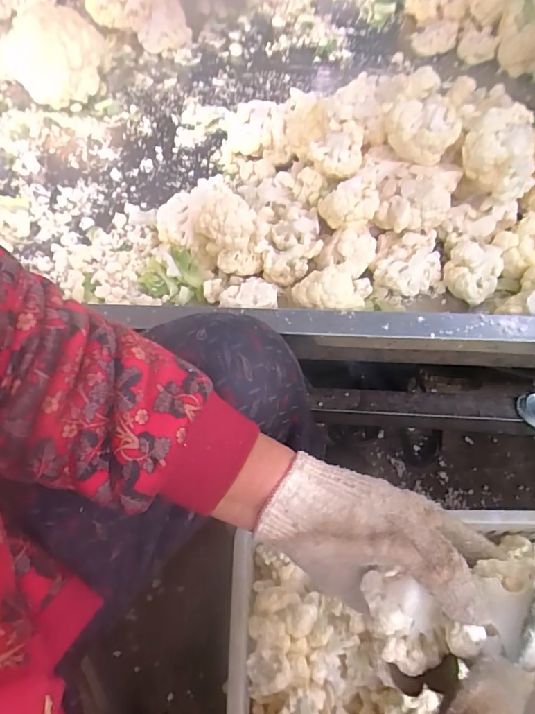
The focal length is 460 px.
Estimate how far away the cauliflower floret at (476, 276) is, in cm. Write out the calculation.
Endpoints: (491, 245), (465, 302)
Real size: about 7.4 cm
Apparent size = sqrt((491 - 465)^2 + (302 - 245)^2) = 63 px
Depth = focal length * real size / apparent size = 460 * 7.4 / 63 = 54.0 cm
